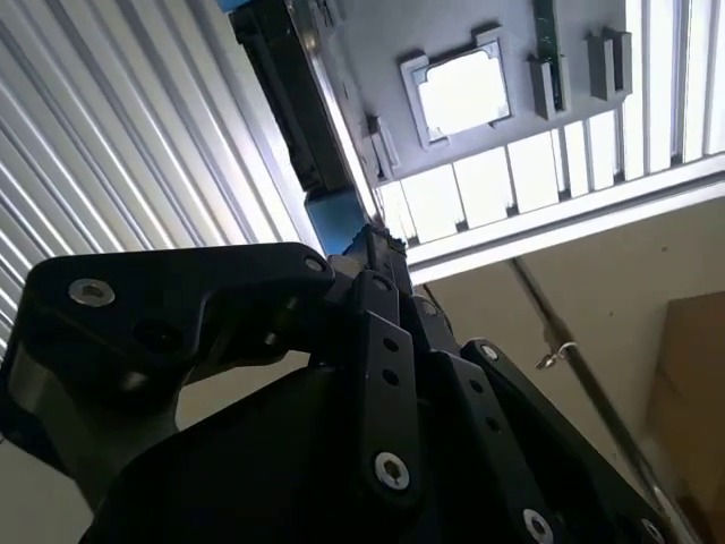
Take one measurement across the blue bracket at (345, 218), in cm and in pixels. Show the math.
Real size: about 2.0 cm
Endpoints: (315, 230), (363, 212)
Size in the image = sqrt((363 - 315)^2 + (230 - 212)^2) = 51 px
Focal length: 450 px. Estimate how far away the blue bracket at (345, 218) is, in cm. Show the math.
Distance from the camera = focal length * real size / size in the image = 450 * 2.0 / 51 = 17.6 cm
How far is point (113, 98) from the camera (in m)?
0.294
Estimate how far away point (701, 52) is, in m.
0.280
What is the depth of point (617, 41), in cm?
25.3
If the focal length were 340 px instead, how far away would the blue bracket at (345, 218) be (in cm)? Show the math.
Distance from the camera = focal length * real size / size in the image = 340 * 2.0 / 51 = 13.3 cm
